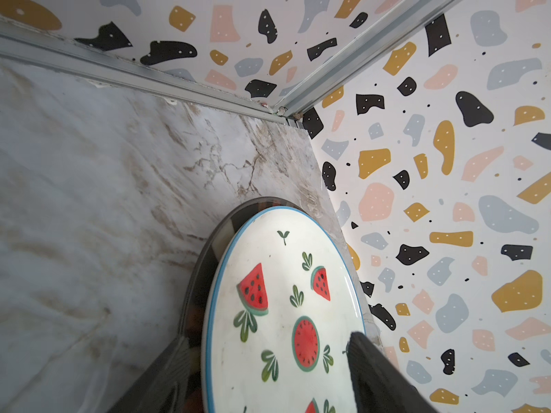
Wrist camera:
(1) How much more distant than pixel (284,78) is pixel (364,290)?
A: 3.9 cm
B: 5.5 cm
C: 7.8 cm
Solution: B
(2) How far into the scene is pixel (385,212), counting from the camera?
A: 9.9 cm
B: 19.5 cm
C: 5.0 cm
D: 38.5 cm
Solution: D
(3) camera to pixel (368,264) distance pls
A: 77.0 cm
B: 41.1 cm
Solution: B
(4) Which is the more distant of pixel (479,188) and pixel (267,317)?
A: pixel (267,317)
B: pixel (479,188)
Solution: B
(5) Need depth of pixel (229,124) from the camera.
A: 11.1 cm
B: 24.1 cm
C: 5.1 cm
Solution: B
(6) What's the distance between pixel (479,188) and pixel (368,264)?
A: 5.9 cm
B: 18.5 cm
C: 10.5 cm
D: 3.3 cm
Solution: B
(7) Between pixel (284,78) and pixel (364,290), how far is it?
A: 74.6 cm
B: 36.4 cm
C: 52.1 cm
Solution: B
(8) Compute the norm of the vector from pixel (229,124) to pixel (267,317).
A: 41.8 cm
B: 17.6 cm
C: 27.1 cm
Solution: B
